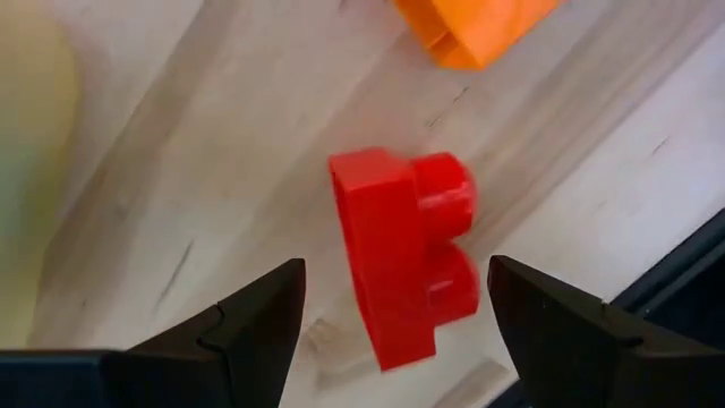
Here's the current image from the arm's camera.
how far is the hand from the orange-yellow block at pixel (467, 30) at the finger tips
Approx. 0.066 m

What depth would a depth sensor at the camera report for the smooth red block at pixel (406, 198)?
Approx. 0.090 m

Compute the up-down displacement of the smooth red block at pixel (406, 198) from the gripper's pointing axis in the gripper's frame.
Up by 0.027 m

